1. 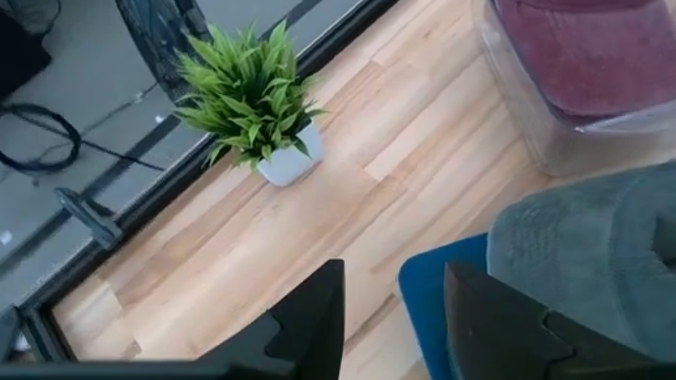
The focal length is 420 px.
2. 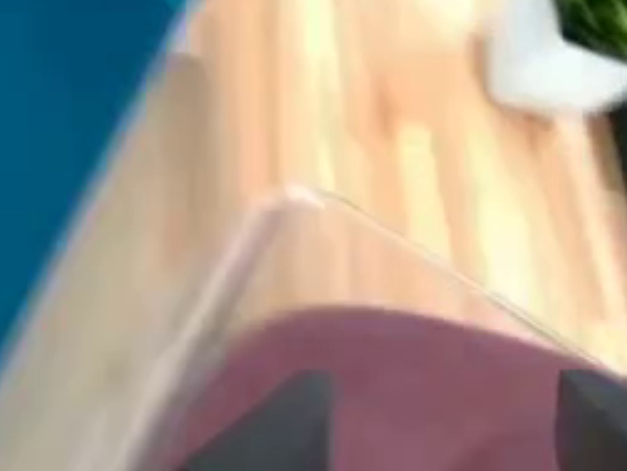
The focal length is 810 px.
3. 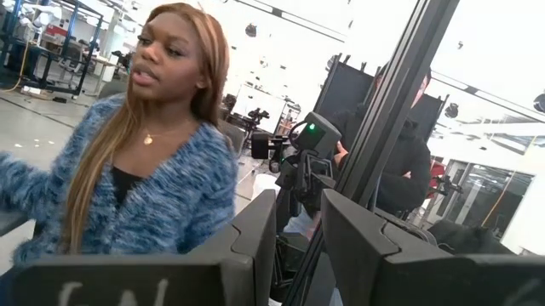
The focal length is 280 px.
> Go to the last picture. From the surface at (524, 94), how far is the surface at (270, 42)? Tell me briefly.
Somewhere around 3498 mm.
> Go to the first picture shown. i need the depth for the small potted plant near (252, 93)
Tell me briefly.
That's 343 mm.
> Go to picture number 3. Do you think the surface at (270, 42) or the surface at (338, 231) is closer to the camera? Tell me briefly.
Looks like the surface at (338, 231).
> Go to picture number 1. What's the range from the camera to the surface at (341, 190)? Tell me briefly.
Close to 424 mm.
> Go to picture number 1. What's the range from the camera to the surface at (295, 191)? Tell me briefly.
Depth: 436 mm.
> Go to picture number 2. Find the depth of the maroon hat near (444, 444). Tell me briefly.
Looks like 224 mm.
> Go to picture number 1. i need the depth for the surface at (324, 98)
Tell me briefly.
Its depth is about 479 mm.
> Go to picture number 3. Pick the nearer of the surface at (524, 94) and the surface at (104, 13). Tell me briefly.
It's the surface at (524, 94).
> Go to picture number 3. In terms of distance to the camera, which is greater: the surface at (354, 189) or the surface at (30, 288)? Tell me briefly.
The surface at (354, 189) lies farther out.
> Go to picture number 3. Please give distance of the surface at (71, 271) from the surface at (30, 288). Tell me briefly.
Approximately 6 mm.
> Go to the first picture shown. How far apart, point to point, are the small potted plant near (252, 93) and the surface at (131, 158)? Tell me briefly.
roughly 1528 mm
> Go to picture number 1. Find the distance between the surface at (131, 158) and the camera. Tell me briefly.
Close to 1682 mm.
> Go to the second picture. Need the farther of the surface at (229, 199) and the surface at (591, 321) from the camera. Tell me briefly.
The surface at (591, 321).
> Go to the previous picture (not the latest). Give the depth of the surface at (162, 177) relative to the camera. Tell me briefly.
The depth is 345 mm.
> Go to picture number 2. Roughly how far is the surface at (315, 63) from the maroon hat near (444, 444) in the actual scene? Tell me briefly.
Roughly 234 mm in a straight line.
